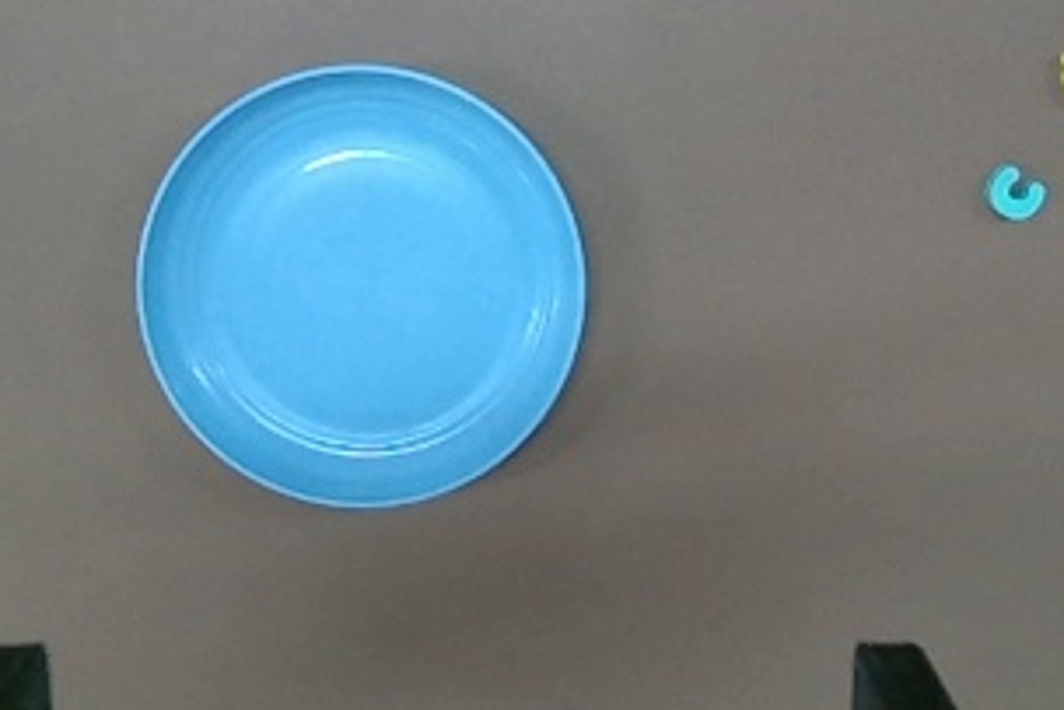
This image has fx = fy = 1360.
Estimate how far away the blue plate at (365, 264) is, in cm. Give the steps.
Actual size ≈ 19.5 cm
Opposite edges: (141, 286), (582, 286)
Size in the image = 582 − 141 = 441 px
Distance = focal length × actual size / size in the image = 1360 × 19.5 / 441 = 60.1 cm
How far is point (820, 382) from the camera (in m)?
0.632
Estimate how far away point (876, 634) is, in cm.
64.2
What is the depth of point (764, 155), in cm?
62.2
